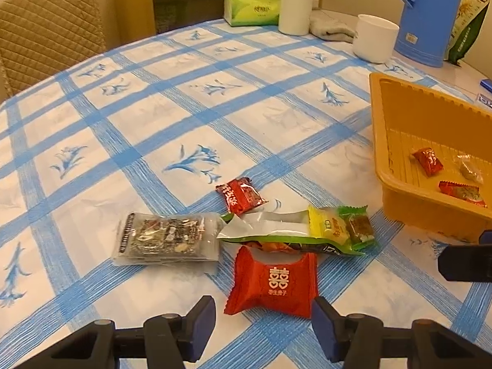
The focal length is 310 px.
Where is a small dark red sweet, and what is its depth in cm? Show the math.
Pixel: (240, 195)
Edges: (226, 203), (253, 187)
Size in pixels = √((253 - 226)² + (203 - 187)²) = 31 px
True size ≈ 2.7 cm
Distance = focal length · true size / size in pixels = 310 · 2.7 / 31 = 27.0 cm
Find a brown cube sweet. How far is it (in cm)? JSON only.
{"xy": [359, 226], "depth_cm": 24.8}
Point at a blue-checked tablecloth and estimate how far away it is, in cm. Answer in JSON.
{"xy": [148, 111], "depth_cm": 36.0}
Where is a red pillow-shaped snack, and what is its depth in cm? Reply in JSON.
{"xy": [272, 284], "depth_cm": 20.0}
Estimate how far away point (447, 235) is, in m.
0.264
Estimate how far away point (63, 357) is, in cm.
6.9
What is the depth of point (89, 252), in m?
0.234
